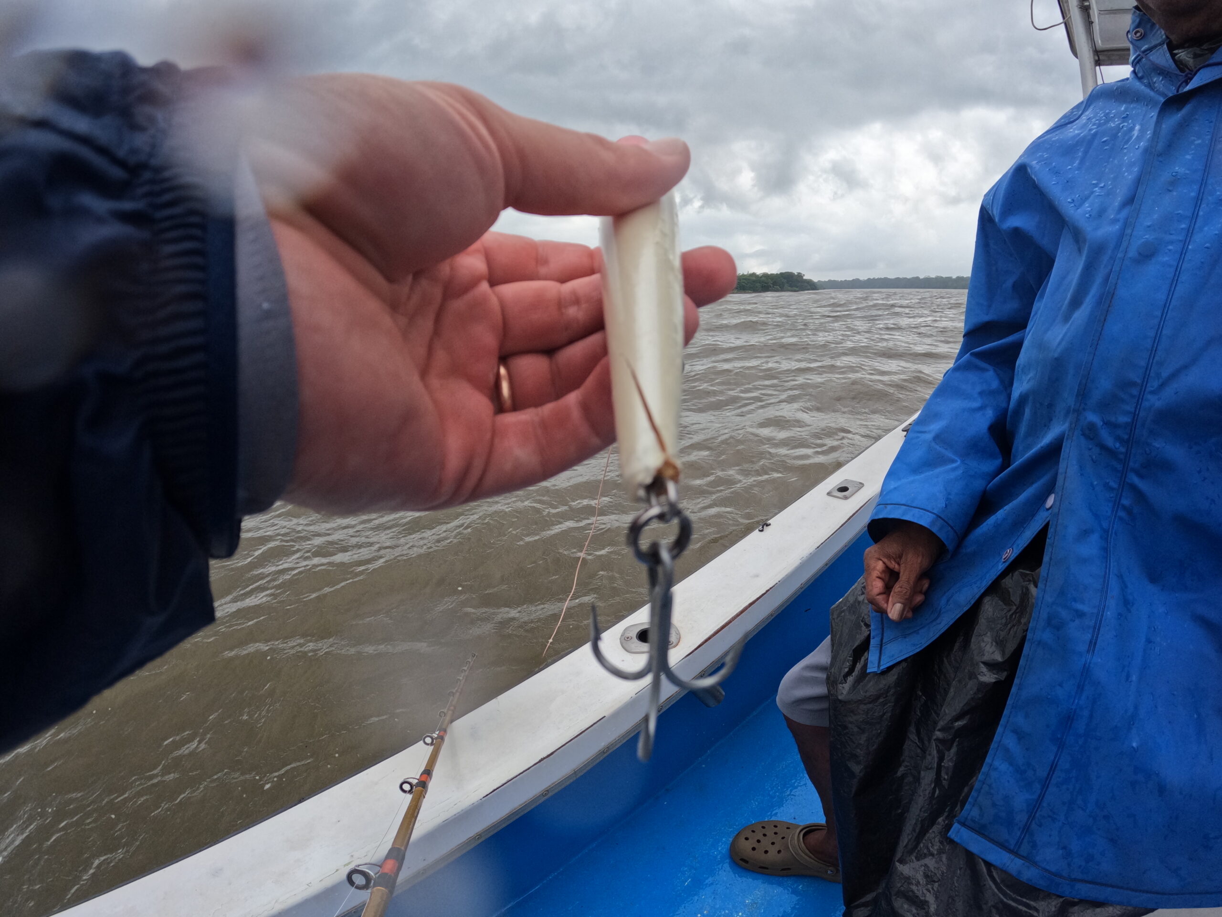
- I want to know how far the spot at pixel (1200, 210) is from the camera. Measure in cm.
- 93.4 cm.
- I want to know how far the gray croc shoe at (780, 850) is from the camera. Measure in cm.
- 146.9 cm.
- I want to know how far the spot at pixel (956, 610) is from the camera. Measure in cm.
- 110.0 cm.
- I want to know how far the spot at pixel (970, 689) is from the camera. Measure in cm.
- 104.8 cm.
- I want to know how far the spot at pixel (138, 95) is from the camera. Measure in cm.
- 58.5 cm.
